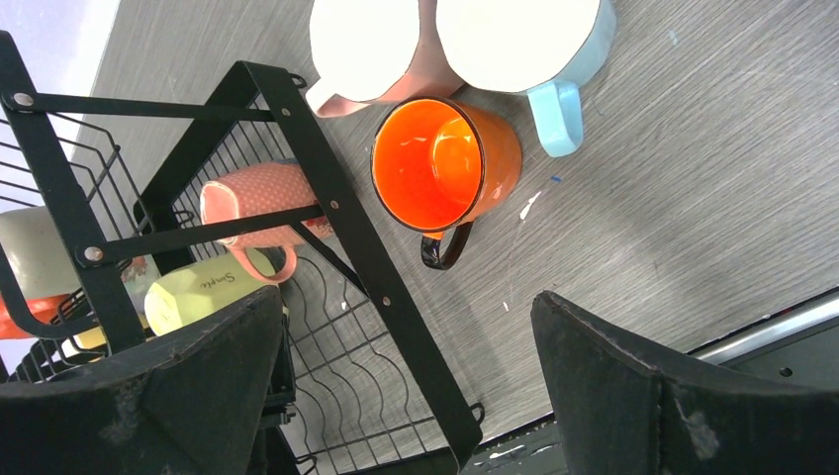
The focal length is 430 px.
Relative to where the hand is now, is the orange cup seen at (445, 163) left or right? right
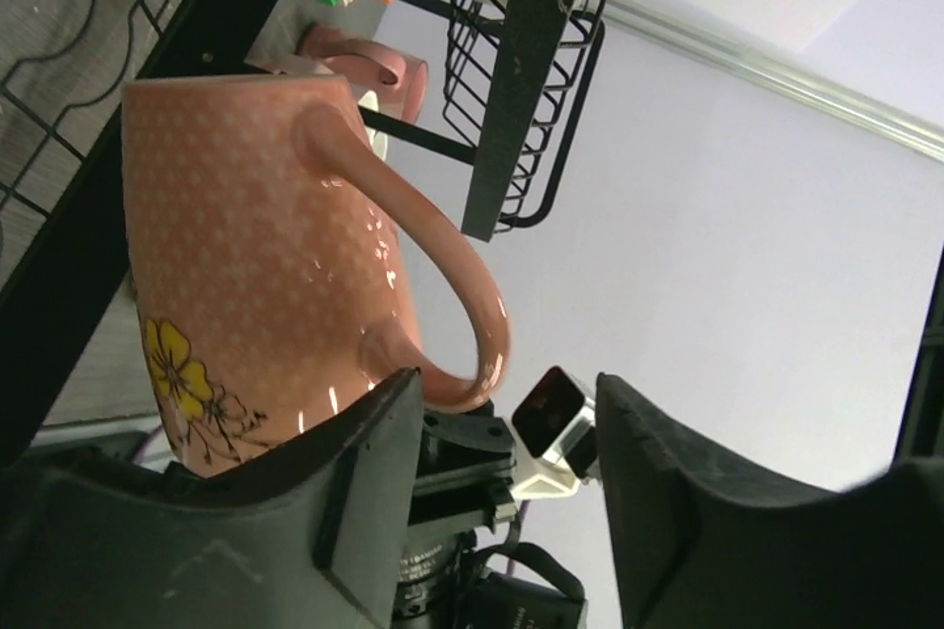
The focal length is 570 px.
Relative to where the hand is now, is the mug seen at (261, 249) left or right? left
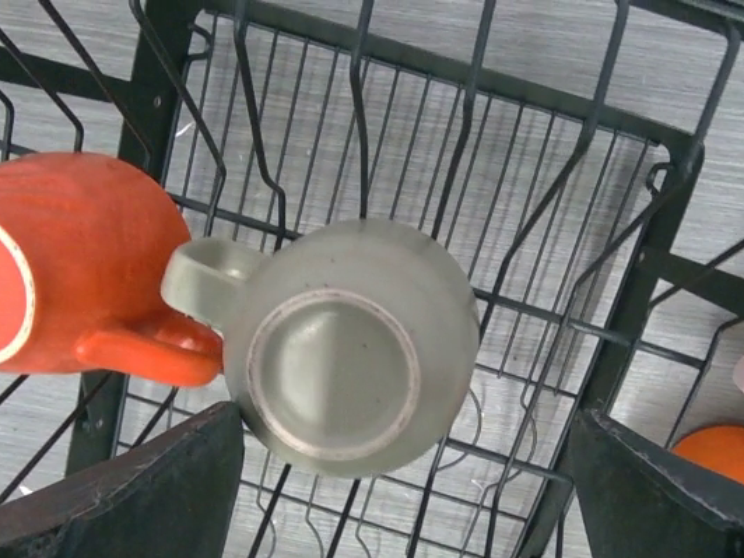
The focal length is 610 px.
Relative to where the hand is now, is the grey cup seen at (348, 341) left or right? left
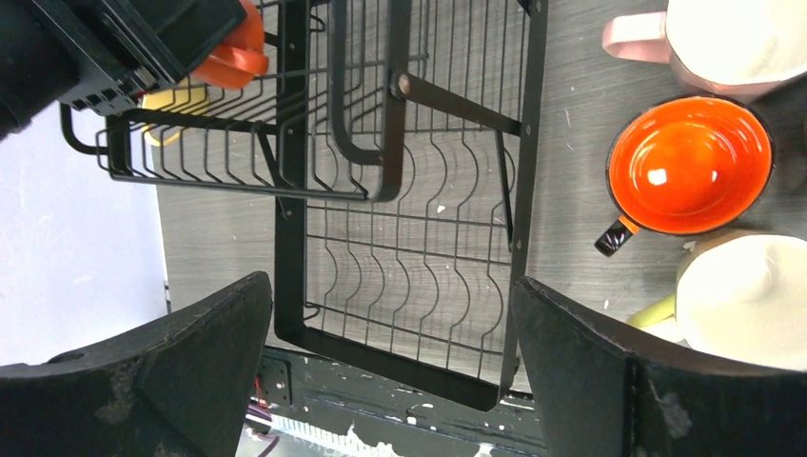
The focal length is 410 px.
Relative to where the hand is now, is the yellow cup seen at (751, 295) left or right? right
